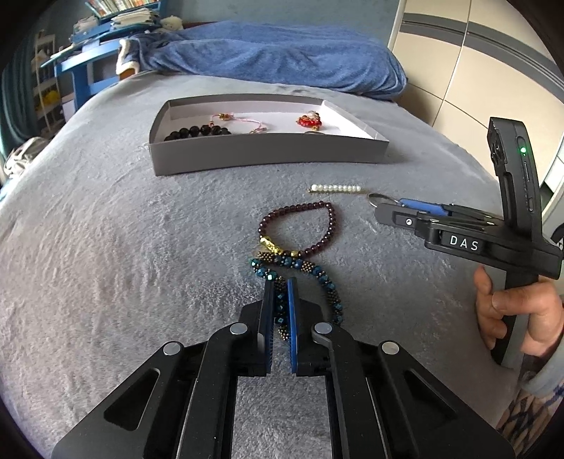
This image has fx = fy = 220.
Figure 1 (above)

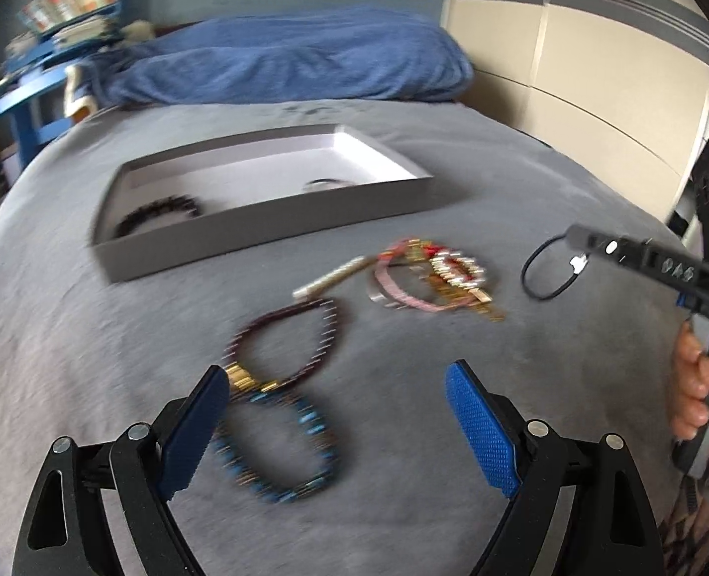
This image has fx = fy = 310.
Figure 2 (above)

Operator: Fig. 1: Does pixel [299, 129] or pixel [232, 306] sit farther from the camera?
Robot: pixel [299, 129]
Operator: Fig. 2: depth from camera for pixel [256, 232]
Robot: approx. 21.2 centimetres
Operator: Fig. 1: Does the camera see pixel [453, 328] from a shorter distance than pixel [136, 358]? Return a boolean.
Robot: false
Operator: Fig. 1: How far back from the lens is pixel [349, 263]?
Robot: approx. 14.7 centimetres
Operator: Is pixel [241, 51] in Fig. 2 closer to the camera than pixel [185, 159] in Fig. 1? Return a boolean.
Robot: false
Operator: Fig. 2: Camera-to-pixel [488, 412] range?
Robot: approx. 7.9 centimetres
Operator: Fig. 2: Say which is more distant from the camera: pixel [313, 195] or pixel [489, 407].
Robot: pixel [313, 195]
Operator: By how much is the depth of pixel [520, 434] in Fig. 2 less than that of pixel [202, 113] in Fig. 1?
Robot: 23.3 centimetres
